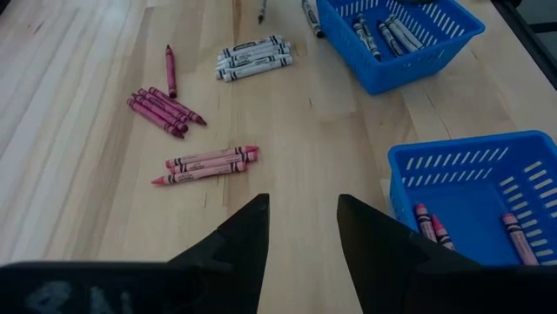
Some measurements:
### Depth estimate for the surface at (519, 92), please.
Somewhere near 28.5 cm.

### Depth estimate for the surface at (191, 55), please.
Somewhere near 36.0 cm.

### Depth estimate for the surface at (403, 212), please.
Somewhere near 18.8 cm.

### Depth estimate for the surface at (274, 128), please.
Somewhere near 29.1 cm.

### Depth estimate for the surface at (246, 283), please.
Somewhere near 6.5 cm.

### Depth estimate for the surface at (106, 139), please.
Somewhere near 30.5 cm.

